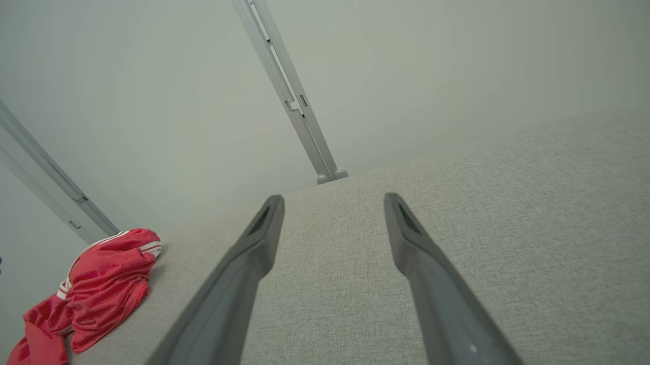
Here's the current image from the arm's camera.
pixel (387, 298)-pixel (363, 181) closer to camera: Pixel (387, 298)
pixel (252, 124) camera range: 800 millimeters
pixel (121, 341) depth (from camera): 333 millimeters
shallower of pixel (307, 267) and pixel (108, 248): Pixel (307, 267)
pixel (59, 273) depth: 770 millimeters
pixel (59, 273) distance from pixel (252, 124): 801 millimeters
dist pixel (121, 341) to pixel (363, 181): 433 millimeters
